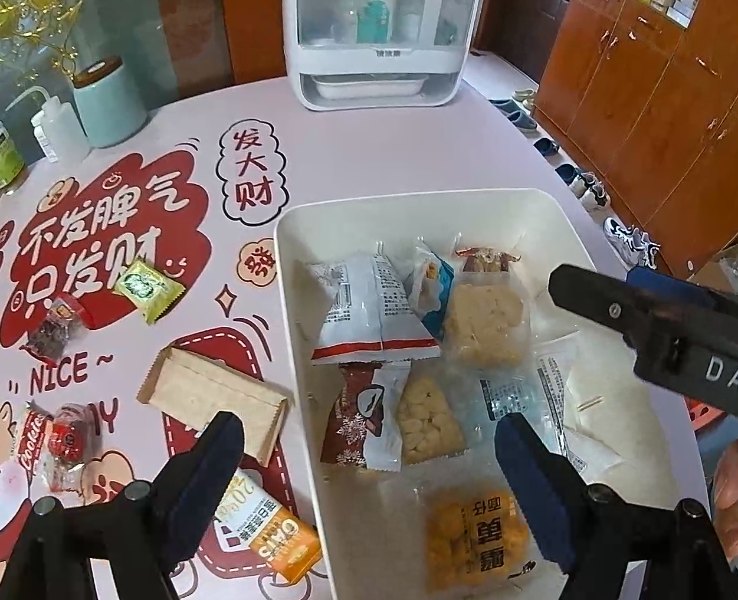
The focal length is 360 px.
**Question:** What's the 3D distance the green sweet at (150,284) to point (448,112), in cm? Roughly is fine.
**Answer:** Just about 47 centimetres.

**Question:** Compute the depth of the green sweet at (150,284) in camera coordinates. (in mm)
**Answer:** The camera is 298 millimetres from the green sweet at (150,284).

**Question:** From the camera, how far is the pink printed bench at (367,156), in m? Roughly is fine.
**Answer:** It's roughly 0.43 metres from the lens.

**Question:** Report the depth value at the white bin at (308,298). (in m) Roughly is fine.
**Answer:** I'd estimate 0.28 metres.

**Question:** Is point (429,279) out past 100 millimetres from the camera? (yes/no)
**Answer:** Yes.

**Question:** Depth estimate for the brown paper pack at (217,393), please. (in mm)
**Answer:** The depth is 258 millimetres.

